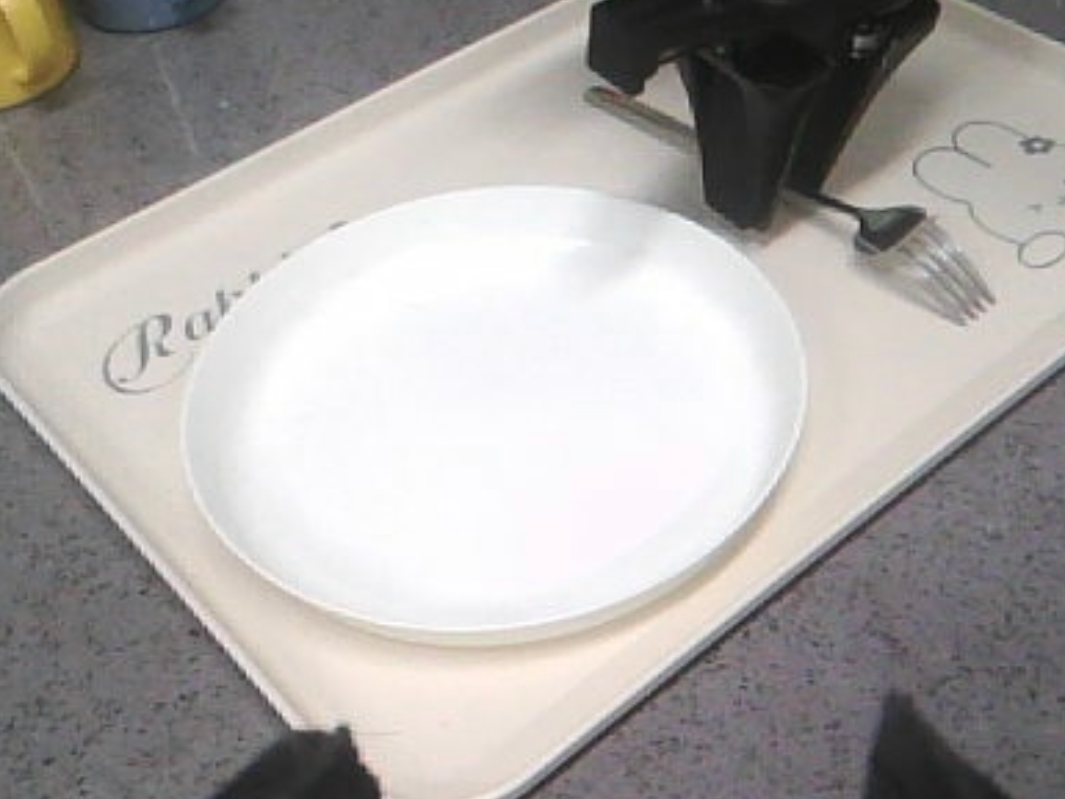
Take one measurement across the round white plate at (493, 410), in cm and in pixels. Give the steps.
True span ~ 18.0 cm
Edges: (186, 413), (800, 413)
Span in the image = 800 - 186 = 614 px
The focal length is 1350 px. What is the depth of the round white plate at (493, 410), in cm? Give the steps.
Depth = focal length * true span / span in the image = 1350 * 18.0 / 614 = 39.6 cm
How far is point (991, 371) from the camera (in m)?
0.418
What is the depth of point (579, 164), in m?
0.499
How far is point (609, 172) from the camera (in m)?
0.495
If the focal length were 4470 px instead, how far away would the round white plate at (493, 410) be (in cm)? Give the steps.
Depth = focal length * true span / span in the image = 4470 * 18.0 / 614 = 131.0 cm
